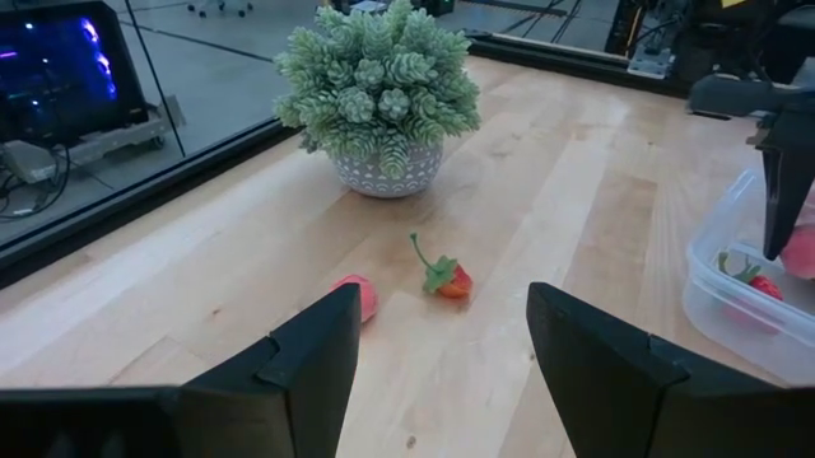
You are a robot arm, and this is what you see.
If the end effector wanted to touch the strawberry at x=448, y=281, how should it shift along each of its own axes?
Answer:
0.5 in to the right, 2.4 in down, 5.3 in forward.
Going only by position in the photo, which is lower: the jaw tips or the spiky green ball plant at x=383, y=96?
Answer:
The jaw tips.
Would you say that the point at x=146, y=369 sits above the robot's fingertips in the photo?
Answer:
No.
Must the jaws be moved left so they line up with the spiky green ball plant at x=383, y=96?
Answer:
Yes.
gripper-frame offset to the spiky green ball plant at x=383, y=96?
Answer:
1.1 in to the left, 1.9 in up, 7.2 in forward.
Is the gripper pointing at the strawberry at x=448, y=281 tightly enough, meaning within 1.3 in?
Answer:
No.
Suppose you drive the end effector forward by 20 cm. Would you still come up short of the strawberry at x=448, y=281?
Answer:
No.
